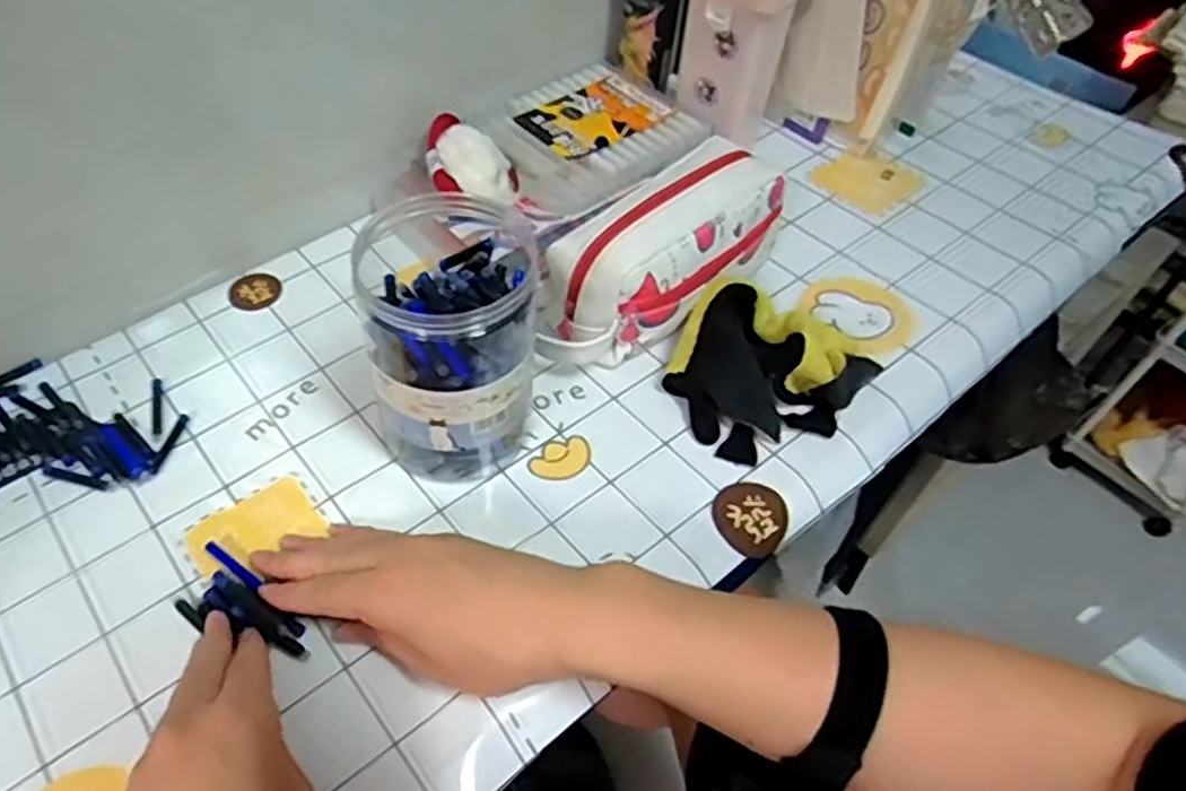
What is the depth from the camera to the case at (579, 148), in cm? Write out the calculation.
Edges: (526, 201), (688, 113)
Physical size parallel to the image plane ≈ 15.6 cm
Size in the image = √((688 − 526)² + (201 − 113)²) = 184 px
Focal length ≈ 780 px
Distance from the camera = focal length × physical size ÷ size in the image = 780 × 15.6 ÷ 184 = 66.1 cm
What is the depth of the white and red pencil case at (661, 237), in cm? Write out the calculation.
Edges: (537, 345), (786, 179)
Physical size parallel to the image plane ≈ 21.2 cm
Size in the image = √((786 − 537)² + (345 − 179)²) = 299 px
Distance from the camera = focal length × physical size ÷ size in the image = 780 × 21.2 ÷ 299 = 55.3 cm
